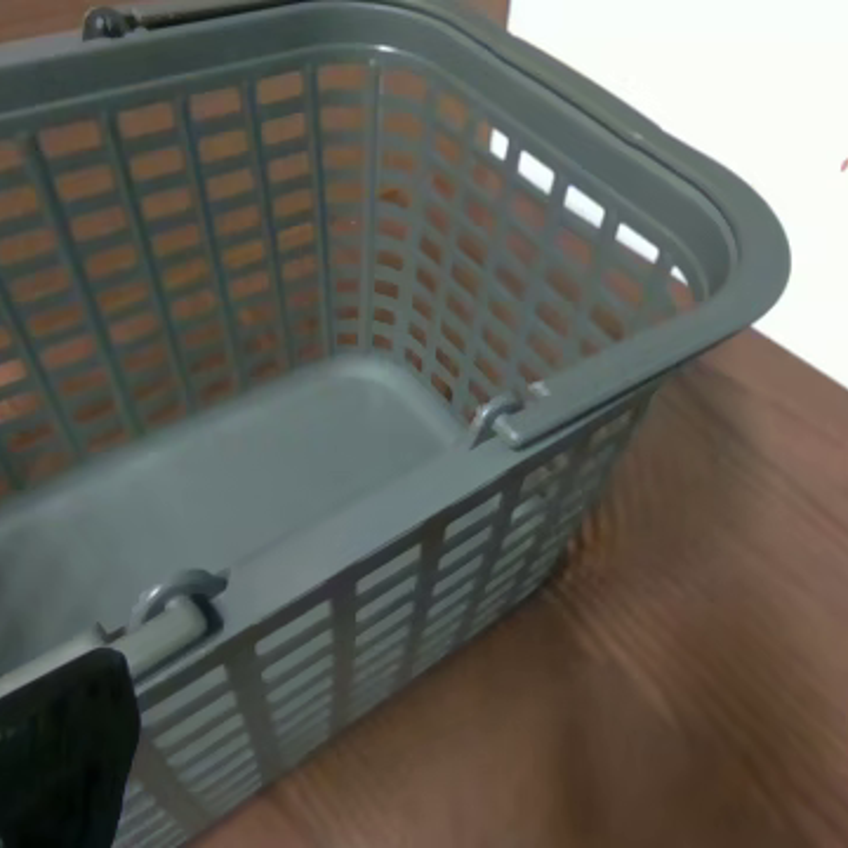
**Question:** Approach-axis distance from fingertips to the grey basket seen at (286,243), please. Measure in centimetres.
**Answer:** 39.9 cm.

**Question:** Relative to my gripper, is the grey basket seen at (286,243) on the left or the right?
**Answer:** My answer: left.

